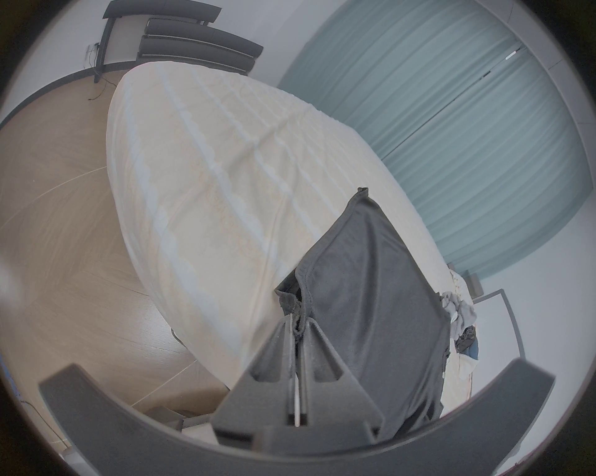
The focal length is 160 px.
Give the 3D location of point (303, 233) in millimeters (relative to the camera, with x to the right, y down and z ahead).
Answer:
(7, -6, 192)

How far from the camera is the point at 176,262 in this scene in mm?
105

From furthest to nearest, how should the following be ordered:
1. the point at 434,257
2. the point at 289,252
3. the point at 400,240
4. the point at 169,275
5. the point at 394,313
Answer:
the point at 434,257
the point at 400,240
the point at 394,313
the point at 289,252
the point at 169,275

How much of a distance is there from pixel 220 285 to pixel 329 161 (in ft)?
1.145

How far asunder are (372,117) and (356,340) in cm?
177.5

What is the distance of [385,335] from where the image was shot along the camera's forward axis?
18.9 cm

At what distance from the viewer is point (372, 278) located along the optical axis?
0.226 metres

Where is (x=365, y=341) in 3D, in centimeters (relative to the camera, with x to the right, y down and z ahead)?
(8.0, 12.1, 15.9)

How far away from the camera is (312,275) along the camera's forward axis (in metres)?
0.165

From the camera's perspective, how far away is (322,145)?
0.381 m

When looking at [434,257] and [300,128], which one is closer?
[300,128]

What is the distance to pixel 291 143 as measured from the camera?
0.283 metres

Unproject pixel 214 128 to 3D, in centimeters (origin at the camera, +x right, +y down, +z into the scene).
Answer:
(-11.6, -15.2, 18.2)

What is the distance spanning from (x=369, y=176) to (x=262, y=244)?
52.8 centimetres

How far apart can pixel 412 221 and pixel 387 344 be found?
0.717 m

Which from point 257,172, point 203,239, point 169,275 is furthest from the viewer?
point 257,172

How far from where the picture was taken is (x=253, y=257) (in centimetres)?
14.2

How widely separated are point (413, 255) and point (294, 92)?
84.47 inches

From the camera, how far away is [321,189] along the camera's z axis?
26.8 centimetres

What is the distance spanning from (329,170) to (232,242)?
10.64 inches

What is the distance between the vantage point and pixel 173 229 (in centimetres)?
11.1

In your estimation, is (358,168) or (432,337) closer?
(432,337)

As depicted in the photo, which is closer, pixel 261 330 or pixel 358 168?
pixel 261 330
